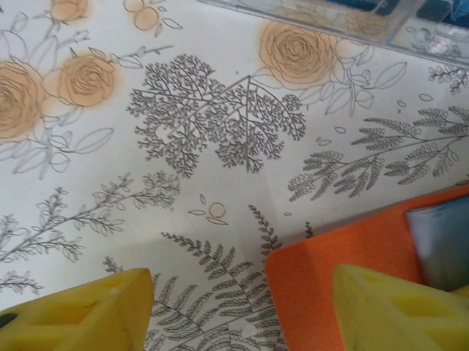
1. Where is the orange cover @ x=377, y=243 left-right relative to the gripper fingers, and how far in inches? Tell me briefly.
Approximately 2.5 in to the right.
